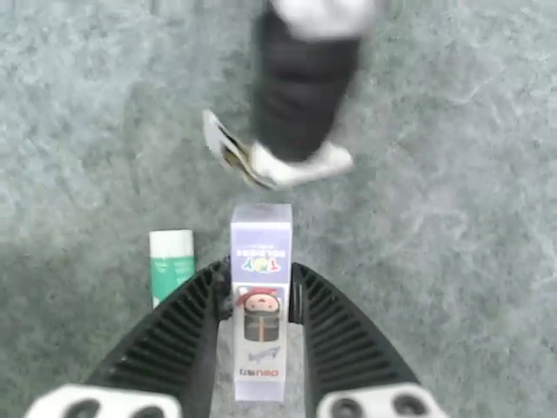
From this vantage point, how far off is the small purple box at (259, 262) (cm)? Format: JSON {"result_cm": 11.8}
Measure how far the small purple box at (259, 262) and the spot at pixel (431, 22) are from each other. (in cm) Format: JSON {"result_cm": 17.8}
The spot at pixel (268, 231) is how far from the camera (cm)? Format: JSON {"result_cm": 11.5}
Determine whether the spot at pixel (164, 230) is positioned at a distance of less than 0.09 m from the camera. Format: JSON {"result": false}
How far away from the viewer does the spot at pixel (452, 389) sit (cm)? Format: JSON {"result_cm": 20.0}
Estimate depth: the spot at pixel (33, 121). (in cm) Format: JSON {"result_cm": 19.9}
